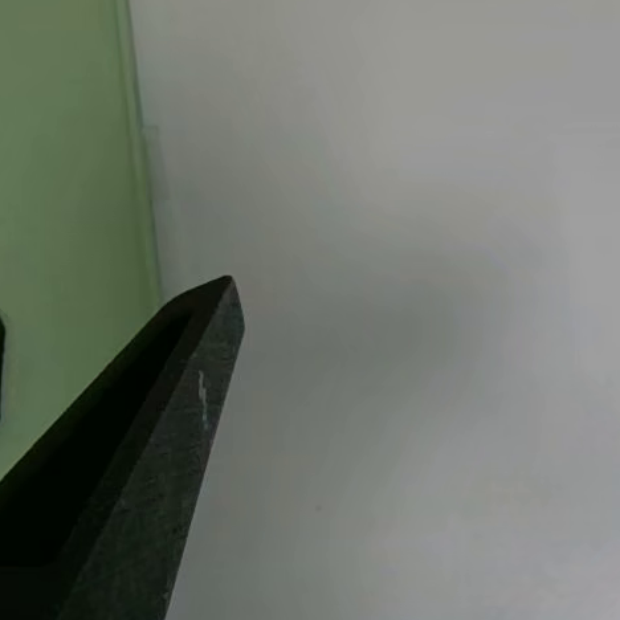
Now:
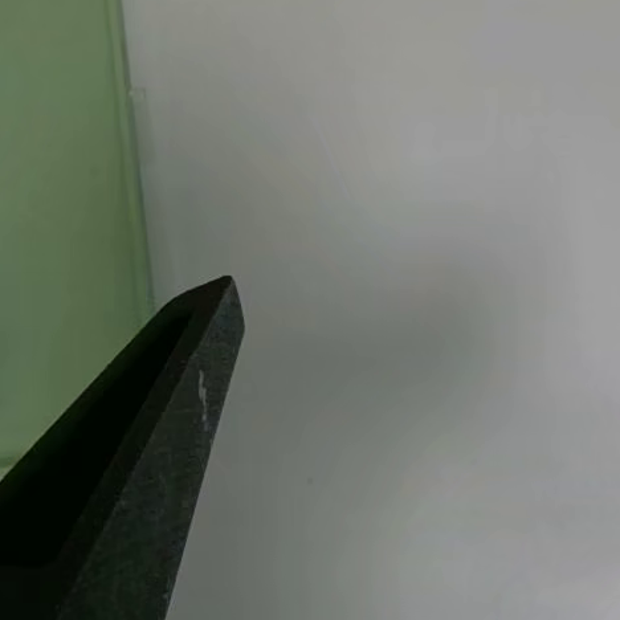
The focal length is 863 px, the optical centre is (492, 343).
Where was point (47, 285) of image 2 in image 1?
[62, 317]
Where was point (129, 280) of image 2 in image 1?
[142, 312]
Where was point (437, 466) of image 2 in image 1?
[442, 492]
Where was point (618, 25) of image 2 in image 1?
[615, 62]
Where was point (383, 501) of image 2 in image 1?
[390, 526]
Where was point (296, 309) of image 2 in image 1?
[304, 339]
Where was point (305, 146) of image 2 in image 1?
[312, 181]
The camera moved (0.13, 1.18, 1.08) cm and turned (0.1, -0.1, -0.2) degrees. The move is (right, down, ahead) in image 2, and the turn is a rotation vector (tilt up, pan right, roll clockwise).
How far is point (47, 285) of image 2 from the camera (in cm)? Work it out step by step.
Same point in image 1: (62, 317)
Lens distortion: small
With the camera's turn undone = (62, 317) rotated by (-0.1, 0.1, 0.2) degrees = (64, 317)
Disparity in y = 317 - 285 = 32 px
Pixels from centre = 317 - 343 = -26 px
Depth = (focal length * move down - pixels from centre * move ahead) / disparity = (863 * 1.18 - (-26) * 1.08) / 32 = (1018.34 - (-28.08)) / 32 = 1046.42 / 32 = 32.7 cm
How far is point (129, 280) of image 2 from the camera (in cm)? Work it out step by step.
Same point in image 1: (142, 312)
Lens distortion: small
With the camera's turn undone = (142, 312) rotated by (-0.1, 0.1, 0.2) degrees = (144, 312)
Disparity in y = 312 - 280 = 32 px
Pixels from centre = 312 - 343 = -31 px
Depth = (focal length * move down - pixels from centre * move ahead) / disparity = (863 * 1.18 - (-31) * 1.08) / 32 = (1018.34 - (-33.48)) / 32 = 1051.82 / 32 = 32.9 cm
